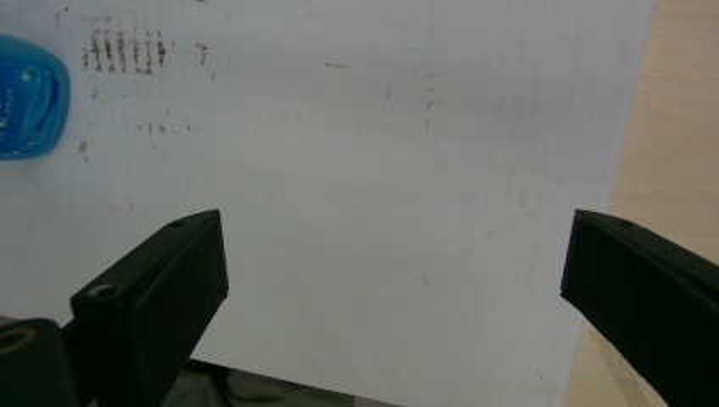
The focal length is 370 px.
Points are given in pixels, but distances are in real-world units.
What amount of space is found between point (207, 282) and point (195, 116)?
21.4 centimetres

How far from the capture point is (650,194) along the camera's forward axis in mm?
229

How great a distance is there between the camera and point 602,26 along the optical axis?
0.21 m

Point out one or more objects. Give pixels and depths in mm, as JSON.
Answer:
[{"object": "bottle", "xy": [27, 95], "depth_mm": 257}]

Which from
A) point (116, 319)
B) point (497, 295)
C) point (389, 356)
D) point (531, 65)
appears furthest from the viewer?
point (389, 356)

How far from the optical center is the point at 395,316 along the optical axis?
0.856 feet

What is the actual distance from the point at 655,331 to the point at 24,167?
411 millimetres

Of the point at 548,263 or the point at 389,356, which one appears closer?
the point at 548,263

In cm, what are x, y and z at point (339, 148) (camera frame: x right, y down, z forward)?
(-1.2, -3.8, 24.9)

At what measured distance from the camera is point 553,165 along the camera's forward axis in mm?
226

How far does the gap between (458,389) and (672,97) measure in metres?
0.23

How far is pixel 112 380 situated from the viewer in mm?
61

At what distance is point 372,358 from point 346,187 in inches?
5.02

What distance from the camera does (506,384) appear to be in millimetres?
254

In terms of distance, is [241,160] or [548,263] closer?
[548,263]

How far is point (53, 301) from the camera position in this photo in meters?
0.32

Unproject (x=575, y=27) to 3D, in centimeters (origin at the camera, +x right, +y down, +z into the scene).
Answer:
(12.6, -10.2, 21.2)

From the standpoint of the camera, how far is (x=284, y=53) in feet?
0.81
